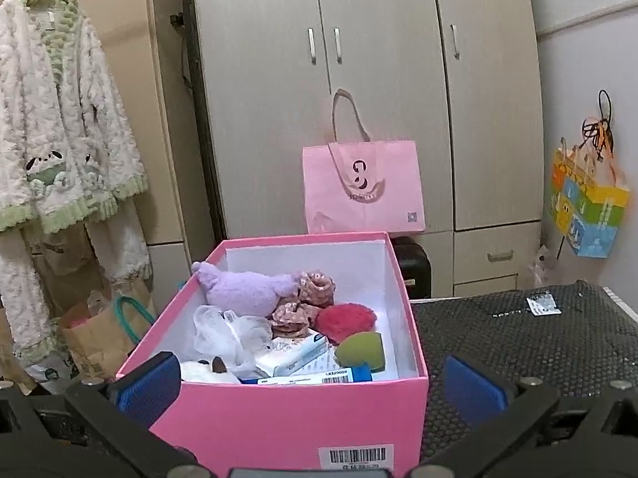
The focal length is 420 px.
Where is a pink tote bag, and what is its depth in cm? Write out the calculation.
Position in the image: (362, 185)
Opposite edges: (303, 164), (417, 158)
Size in the image = sqrt((417 - 303)^2 + (164 - 158)^2) = 114 px
True size ≈ 30.9 cm
Depth = focal length * true size / size in the image = 420 * 30.9 / 114 = 113.8 cm
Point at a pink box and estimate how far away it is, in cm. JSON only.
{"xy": [232, 426], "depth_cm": 25.4}
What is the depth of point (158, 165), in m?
1.254
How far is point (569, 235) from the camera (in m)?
0.927
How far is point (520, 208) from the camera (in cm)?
124.7
